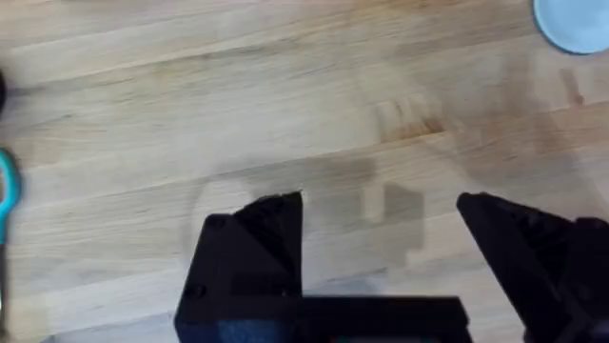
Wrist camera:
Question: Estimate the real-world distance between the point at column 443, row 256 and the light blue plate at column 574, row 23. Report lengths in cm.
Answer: 30.5cm

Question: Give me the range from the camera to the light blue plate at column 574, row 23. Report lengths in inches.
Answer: 15.6in

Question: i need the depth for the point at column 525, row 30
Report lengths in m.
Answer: 0.399m

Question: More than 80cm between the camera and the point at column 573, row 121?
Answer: No

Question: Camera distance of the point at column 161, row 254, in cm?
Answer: 38.3cm

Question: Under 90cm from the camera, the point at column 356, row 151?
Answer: Yes

